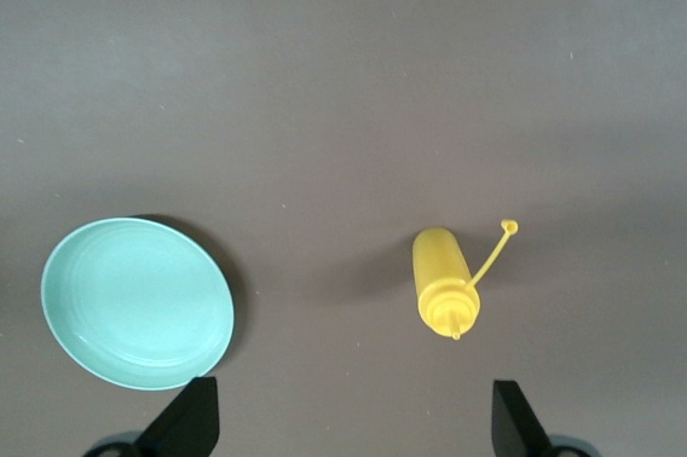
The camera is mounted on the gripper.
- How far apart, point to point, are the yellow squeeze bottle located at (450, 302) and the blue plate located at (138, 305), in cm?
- approx. 35.6 centimetres
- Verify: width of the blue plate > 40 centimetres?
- no
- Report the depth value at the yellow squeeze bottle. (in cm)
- approx. 34.8 centimetres
